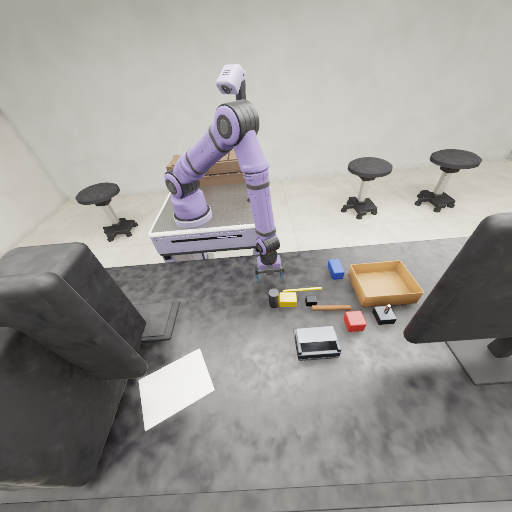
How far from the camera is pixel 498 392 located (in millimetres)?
662

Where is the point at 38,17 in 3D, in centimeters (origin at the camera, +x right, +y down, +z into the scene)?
(-223.6, -245.2, 231.0)

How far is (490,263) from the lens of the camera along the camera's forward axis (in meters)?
0.421

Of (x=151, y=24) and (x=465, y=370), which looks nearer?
(x=465, y=370)

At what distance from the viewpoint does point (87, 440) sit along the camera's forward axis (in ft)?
1.896

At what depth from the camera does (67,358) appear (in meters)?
0.532

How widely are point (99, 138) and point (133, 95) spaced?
0.797m

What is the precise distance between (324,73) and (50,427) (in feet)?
11.865

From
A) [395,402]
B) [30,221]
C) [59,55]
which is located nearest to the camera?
[395,402]

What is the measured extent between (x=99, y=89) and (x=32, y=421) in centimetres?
357.6

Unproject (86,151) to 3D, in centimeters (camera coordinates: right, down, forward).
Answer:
(-240.6, -148.3, 319.0)

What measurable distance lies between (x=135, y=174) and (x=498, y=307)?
401.8cm

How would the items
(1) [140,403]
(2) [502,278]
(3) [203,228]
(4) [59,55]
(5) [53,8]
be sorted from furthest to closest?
(4) [59,55] → (5) [53,8] → (3) [203,228] → (1) [140,403] → (2) [502,278]

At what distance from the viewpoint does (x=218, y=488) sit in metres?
0.564

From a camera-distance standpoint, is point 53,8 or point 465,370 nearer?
point 465,370

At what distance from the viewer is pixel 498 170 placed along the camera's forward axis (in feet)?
10.587

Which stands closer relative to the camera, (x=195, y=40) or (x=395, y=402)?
(x=395, y=402)

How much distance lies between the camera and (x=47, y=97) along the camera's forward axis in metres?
2.759

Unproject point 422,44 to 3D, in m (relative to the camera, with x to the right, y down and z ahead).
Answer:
(1.894, -2.406, 2.557)

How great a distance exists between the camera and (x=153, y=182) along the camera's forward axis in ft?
11.586

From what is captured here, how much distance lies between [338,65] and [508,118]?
101.36 inches

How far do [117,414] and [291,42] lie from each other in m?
3.494

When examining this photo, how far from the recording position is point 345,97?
2870 mm
